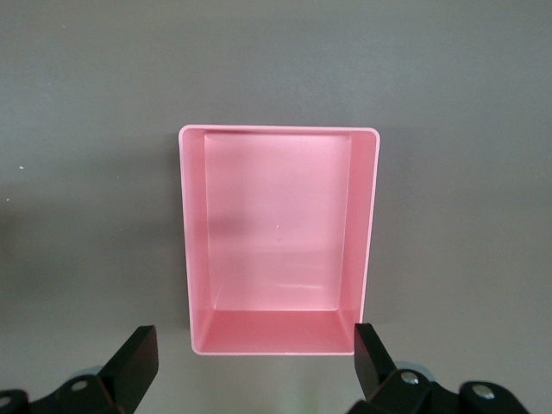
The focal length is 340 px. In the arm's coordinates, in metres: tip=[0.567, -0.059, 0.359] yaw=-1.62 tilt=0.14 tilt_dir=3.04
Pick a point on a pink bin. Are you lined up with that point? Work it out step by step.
Pink bin: at (279, 241)
Going straight down, the gripper lands at: (269, 187)
Gap right in the image ≈ 0.013 m
Gap up in the image ≈ -0.089 m
Image right, in the arm's axes = (cos(yaw), sin(yaw)) = (cos(-1.62), sin(-1.62)) = (-0.049, -0.999)
Image up, in the arm's axes = (-sin(yaw), cos(yaw)) = (0.999, -0.049)
Move = gap right × image right + gap up × image up = 0.013 × (-0.049, -0.999) + (-0.089) × (0.999, -0.049) = (-0.090, -0.009) m
New position = tip + move = (0.567, -0.059) + (-0.090, -0.009) = (0.477, -0.068) m
Distance to move = √((-0.090)² + (-0.009)²) = 0.090 m
Lined up (within 0.02 m)? 0.090 ≥ 0.02, so no
